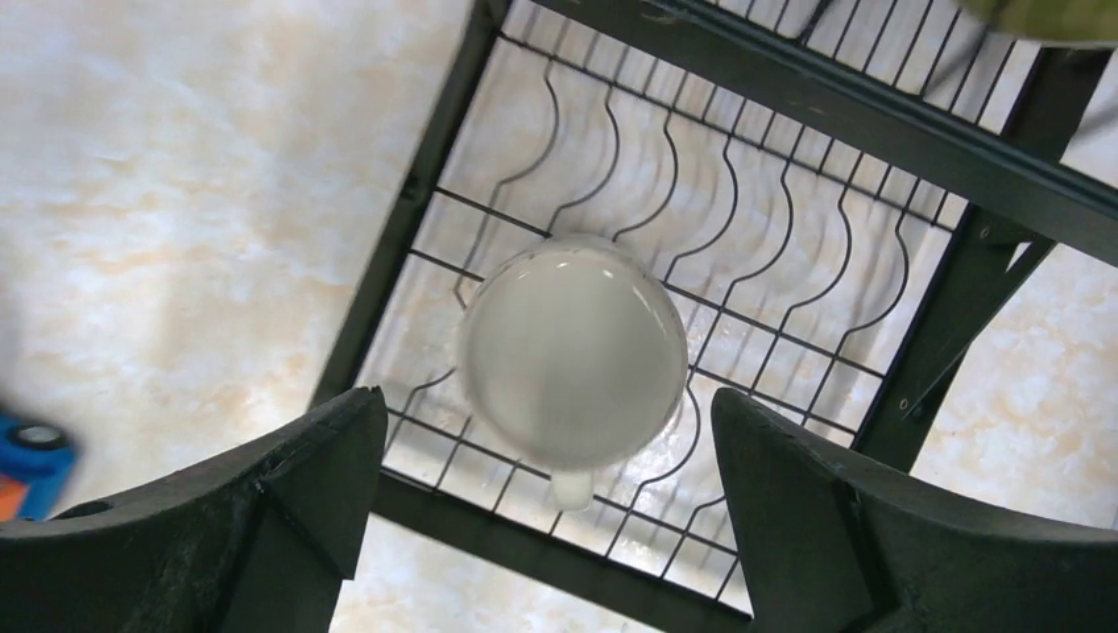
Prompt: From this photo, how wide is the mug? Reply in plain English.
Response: Approximately 73 millimetres.

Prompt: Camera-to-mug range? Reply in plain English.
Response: The depth is 179 millimetres.

